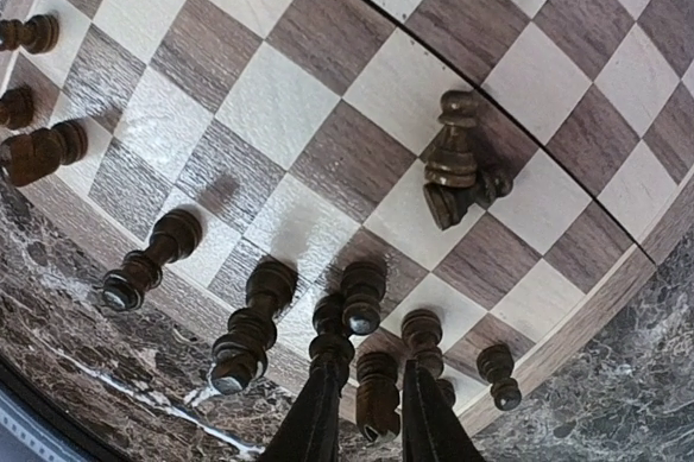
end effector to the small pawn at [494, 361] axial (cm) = 3.8
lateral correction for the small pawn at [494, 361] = right
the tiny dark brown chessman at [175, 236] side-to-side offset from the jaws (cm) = 6.5 to the left
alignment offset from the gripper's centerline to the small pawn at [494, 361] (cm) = 5.0 to the right; 4.2 down
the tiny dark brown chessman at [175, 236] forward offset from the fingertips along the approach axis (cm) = 4.2
